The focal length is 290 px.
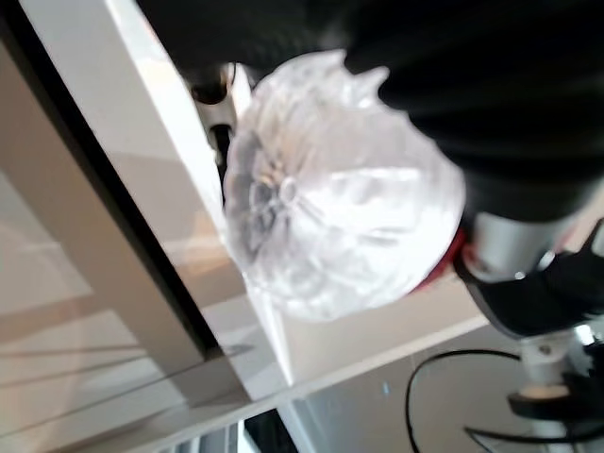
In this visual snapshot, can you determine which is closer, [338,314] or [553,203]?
[553,203]

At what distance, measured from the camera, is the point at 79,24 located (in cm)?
11.5

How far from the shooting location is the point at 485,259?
10.1cm

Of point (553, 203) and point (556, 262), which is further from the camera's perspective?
point (556, 262)

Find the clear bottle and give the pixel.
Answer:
(329, 198)

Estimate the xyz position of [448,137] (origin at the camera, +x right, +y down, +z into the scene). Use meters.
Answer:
(0.030, -0.023, 0.063)

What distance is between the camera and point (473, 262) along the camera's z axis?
10.4 cm

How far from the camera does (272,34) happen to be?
0.204ft

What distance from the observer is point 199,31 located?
0.065 meters

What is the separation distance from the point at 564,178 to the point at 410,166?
0.112ft

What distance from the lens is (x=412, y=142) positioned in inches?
3.28

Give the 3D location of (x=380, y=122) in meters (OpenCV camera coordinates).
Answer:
(0.021, -0.035, 0.087)

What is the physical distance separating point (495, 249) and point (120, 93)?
163mm

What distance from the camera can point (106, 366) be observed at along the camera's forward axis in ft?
0.781

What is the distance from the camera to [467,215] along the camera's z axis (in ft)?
0.301

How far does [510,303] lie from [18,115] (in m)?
0.292

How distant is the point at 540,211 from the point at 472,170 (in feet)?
0.071

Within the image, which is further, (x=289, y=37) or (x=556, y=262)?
(x=556, y=262)
